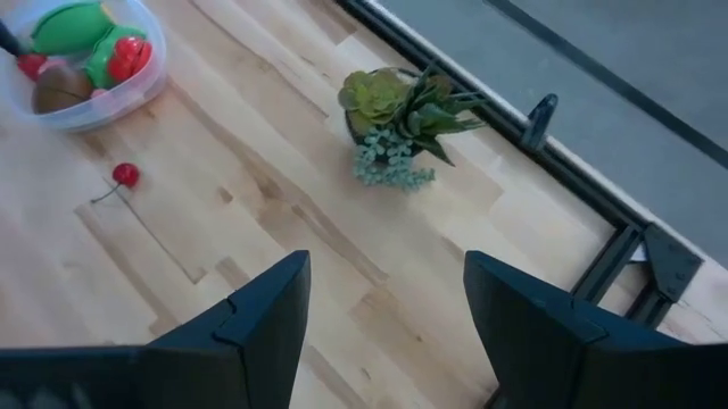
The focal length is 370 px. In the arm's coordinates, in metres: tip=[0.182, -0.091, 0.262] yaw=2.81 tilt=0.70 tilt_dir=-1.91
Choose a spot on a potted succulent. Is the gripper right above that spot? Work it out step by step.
Potted succulent: pixel (403, 106)
Going straight down, the gripper lands at: (372, 317)
Error right in the picture ~ 0.027 m
Error up in the picture ~ 0.182 m
Picture right, in the arm's axes = (cos(yaw), sin(yaw)) = (cos(2.81), sin(2.81)) = (-0.946, 0.326)
Picture up, in the arm's axes = (-sin(yaw), cos(yaw)) = (-0.326, -0.946)
Move = error right * picture right + error up * picture up = 0.027 * (-0.946, 0.326) + 0.182 * (-0.326, -0.946) = (-0.085, -0.163) m
Target = tip + move = (0.182, -0.091) + (-0.085, -0.163) = (0.097, -0.254) m
Length of the move = sqrt((-0.085)**2 + (-0.163)**2) = 0.184 m
Lined up (within 0.02 m)? 0.184 >= 0.02, so no
